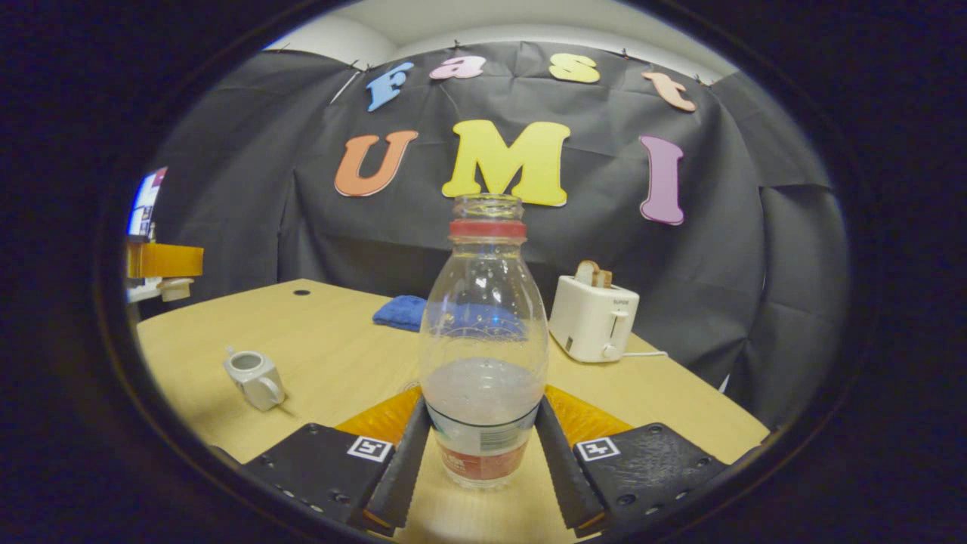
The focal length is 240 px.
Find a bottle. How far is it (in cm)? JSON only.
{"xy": [485, 319], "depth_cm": 9.2}
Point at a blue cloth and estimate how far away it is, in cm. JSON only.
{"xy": [401, 312], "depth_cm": 51.7}
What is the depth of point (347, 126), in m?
0.749
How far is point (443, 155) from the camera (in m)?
0.646
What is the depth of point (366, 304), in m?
0.613
